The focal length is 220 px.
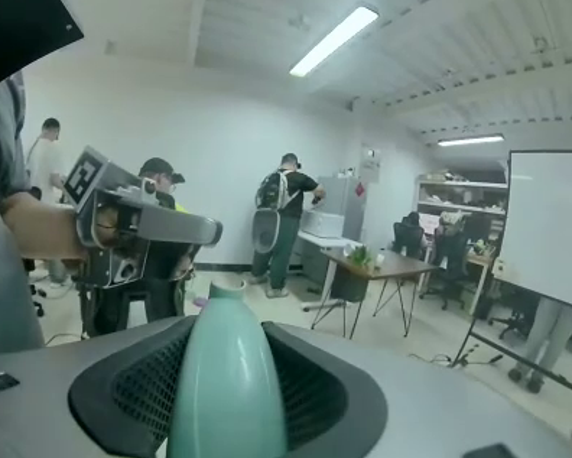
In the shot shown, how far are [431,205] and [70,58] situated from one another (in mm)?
8944

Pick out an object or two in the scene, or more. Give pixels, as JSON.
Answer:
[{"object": "handle", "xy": [223, 418]}]

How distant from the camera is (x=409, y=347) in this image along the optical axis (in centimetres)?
266.1

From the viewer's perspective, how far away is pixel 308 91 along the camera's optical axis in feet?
12.972

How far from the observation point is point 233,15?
2096 mm

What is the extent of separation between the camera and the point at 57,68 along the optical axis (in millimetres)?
1777

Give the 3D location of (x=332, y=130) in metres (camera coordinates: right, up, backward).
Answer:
(1.085, 2.081, -4.536)

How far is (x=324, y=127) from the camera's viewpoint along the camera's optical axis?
4.418 metres

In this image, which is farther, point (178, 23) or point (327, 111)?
point (327, 111)

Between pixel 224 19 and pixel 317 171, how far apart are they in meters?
3.229

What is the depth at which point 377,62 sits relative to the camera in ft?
10.153

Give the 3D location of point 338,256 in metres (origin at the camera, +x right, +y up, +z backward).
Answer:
(0.601, -0.313, -2.560)

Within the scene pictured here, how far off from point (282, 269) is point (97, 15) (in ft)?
16.036

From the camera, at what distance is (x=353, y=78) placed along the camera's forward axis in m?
3.723

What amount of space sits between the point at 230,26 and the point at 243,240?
11.898 feet

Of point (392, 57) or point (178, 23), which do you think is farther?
point (392, 57)

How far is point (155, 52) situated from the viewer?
2579 mm

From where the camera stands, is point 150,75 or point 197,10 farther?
point 150,75
